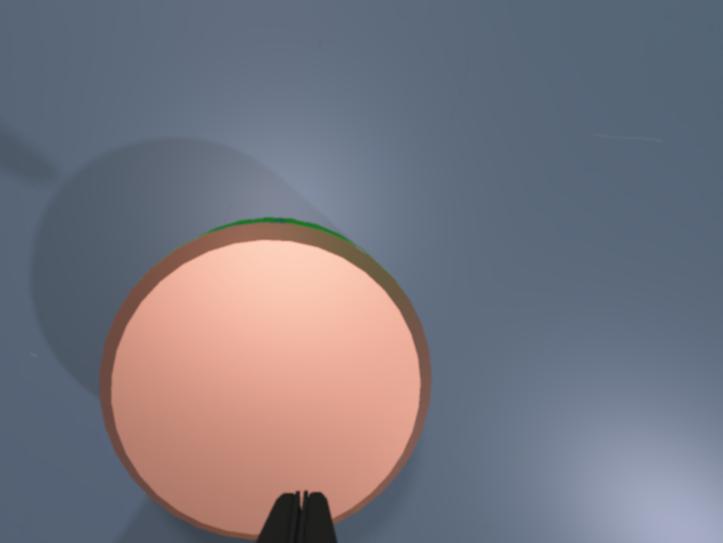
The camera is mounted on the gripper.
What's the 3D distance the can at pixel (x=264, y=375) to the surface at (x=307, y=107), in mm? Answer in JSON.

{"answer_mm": 79}

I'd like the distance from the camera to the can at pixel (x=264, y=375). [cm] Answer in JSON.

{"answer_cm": 14.7}

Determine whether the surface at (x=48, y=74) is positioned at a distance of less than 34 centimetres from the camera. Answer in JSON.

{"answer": true}

